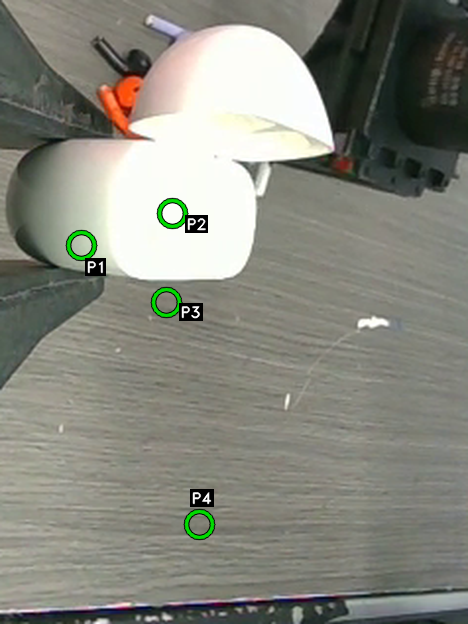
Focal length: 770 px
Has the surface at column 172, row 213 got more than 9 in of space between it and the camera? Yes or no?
No.

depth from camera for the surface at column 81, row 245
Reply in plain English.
From where the picture was taken, the surface at column 81, row 245 is about 4.2 in away.

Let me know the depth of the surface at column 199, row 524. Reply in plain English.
The distance from the camera to the surface at column 199, row 524 is 14.7 in.

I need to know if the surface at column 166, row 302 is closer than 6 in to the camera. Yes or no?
No.

